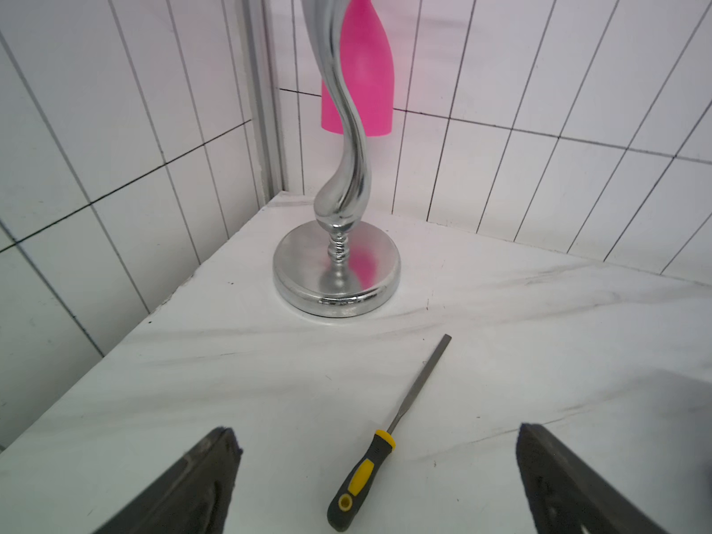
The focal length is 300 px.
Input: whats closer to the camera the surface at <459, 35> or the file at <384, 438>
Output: The file at <384, 438>.
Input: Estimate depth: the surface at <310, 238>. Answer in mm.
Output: About 404 millimeters.
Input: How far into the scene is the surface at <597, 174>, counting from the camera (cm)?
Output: About 40.0 centimeters.
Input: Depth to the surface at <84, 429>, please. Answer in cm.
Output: About 23.8 centimeters.
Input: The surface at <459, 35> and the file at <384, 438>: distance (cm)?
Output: About 42.3 centimeters.
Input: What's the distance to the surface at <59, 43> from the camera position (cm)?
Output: About 23.6 centimeters.
